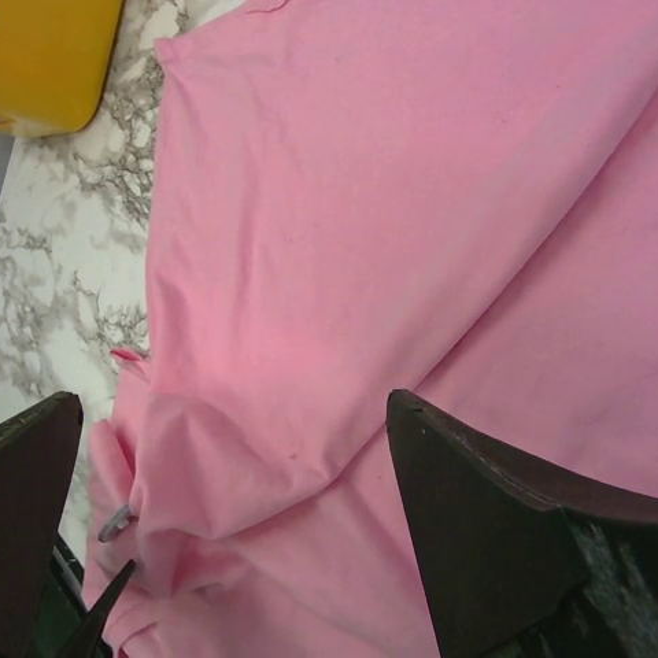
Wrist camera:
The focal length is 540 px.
Do you need to move left to be aligned with the cloth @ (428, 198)?
A. Yes
B. No
B
Is the yellow tub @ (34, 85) leftwards compared to the claw?
A. Yes
B. No
A
In gripper-forward terms, how far away is the cloth from the tips?
A. 7.1 cm
B. 3.4 cm
C. 1.6 cm
D. 14.6 cm
D
